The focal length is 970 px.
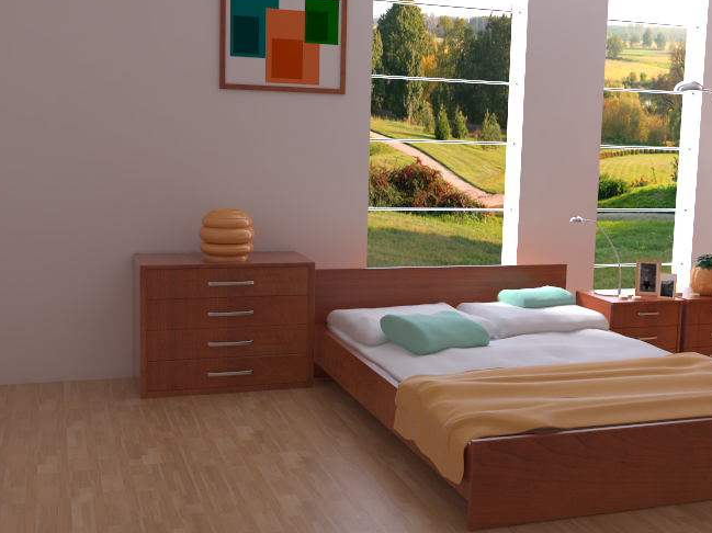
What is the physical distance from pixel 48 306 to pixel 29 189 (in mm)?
567

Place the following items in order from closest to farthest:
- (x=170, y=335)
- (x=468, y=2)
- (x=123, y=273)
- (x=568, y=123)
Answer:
(x=170, y=335) → (x=123, y=273) → (x=568, y=123) → (x=468, y=2)

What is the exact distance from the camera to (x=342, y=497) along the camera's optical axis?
3382 mm

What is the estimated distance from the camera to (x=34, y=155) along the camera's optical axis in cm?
467

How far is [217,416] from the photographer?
431 centimetres

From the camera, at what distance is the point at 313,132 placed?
504cm

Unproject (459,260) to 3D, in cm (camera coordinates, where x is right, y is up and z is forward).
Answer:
(81, 5, 761)

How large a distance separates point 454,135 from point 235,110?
2.90m

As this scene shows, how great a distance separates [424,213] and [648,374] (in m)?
3.85

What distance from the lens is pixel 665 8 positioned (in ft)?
24.3

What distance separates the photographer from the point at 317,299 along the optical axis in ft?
16.1

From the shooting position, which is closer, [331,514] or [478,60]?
[331,514]

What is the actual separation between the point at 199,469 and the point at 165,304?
43.5 inches

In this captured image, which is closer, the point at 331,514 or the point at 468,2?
the point at 331,514

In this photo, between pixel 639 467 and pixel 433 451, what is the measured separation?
0.70 metres

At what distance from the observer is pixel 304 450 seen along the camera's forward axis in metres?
3.87

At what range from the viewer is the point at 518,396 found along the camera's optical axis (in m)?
3.50

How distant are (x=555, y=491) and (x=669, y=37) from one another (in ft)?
17.3

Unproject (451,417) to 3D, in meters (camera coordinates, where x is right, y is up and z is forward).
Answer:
(0.32, -0.51, 3.29)

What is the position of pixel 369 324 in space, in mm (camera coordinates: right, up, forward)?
(61, -261, 4430)

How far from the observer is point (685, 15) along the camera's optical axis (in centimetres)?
741

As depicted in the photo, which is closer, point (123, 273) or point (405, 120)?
point (123, 273)

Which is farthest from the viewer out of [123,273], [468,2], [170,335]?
[468,2]
